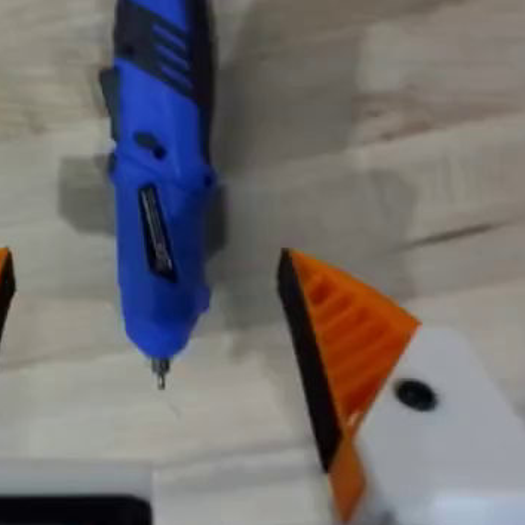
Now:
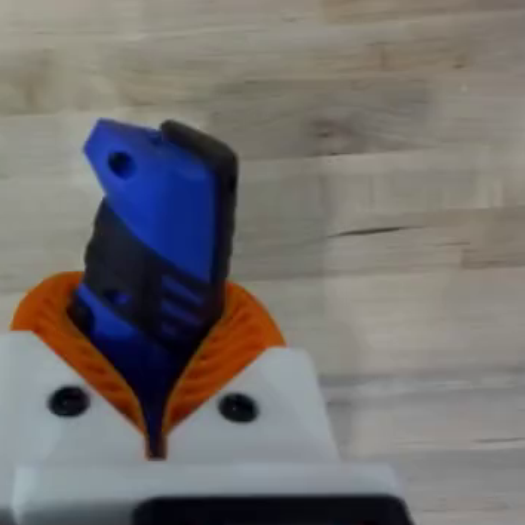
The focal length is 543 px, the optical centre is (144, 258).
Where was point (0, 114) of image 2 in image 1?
out of view
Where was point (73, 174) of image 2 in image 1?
[42, 219]
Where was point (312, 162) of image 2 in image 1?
[360, 152]
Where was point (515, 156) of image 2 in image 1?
out of view
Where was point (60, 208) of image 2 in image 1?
[36, 262]
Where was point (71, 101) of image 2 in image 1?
[24, 124]
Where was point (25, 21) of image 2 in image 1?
out of view
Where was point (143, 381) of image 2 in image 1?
moved
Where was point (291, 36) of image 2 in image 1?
out of view
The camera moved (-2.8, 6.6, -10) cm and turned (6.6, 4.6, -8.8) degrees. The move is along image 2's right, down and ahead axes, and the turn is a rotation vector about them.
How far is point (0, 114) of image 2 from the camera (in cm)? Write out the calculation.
Same point in image 1: out of view, so can't triangulate
Depth ≈ 40.6 cm
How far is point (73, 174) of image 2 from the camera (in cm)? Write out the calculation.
Same point in image 1: (42, 219)
Lens distortion: small
Without the rotation = (42, 219) rotated by (-6.6, -4.6, 8.8) degrees = (-1, 263)
Parallax in y = 263 - 174 = 89 px
Pixels from centre = 263 - 258 = 5 px
Depth = (focal length × move down - pixels from centre × move ahead) / parallax = (543 × 6.6 - 5 × (-10)) / 89 = (3583.8 - (-50)) / 89 = 3633.8 / 89 = 40.8 cm
